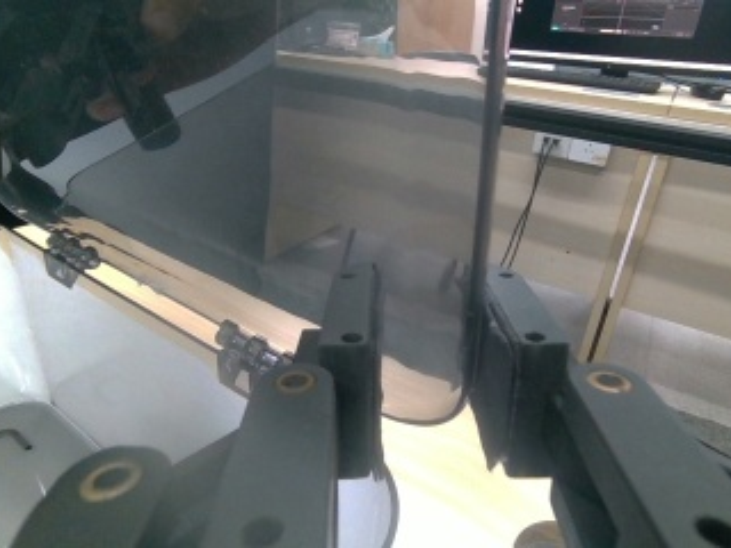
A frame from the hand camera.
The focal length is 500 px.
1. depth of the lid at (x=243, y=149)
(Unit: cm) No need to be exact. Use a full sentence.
The z-distance from the camera to the lid at (x=243, y=149) is 14 centimeters.
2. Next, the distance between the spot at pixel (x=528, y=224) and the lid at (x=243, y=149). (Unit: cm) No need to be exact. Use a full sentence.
Going straight from the spot at pixel (x=528, y=224) to the lid at (x=243, y=149) covers 122 centimeters.
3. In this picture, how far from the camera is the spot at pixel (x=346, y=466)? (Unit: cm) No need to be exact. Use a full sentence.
In this image, the depth of the spot at pixel (x=346, y=466) is roughly 8 centimeters.
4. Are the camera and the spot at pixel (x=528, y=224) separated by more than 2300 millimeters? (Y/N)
N
